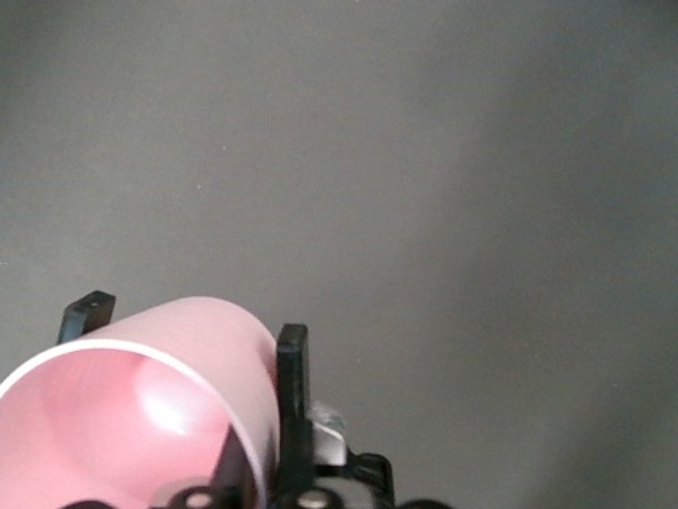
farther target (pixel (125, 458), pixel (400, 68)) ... Pixel (400, 68).
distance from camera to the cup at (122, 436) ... 0.195 metres.
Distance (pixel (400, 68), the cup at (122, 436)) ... 0.394 metres.
